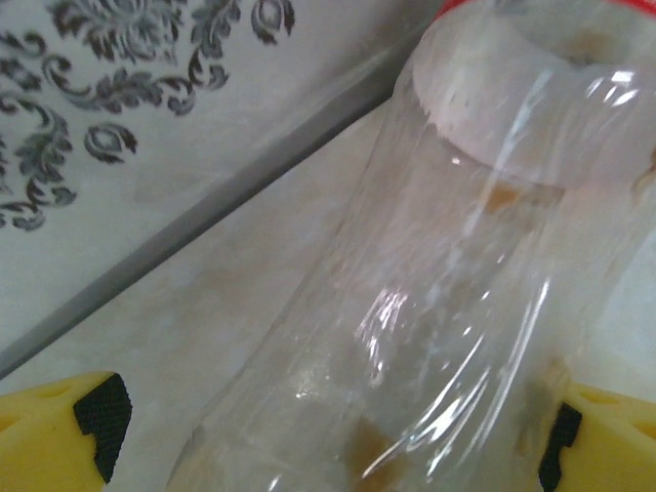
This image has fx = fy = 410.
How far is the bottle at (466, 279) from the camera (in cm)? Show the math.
True size ~ 7.6 cm
Endpoints: (347, 210), (580, 345)
Apparent size = sqrt((580 - 347)**2 + (345 - 210)**2) = 269 px
Depth = focal length * true size / apparent size = 410 * 7.6 / 269 = 11.6 cm
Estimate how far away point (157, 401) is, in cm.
13.2
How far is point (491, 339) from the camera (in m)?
0.111
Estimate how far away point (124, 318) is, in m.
0.147
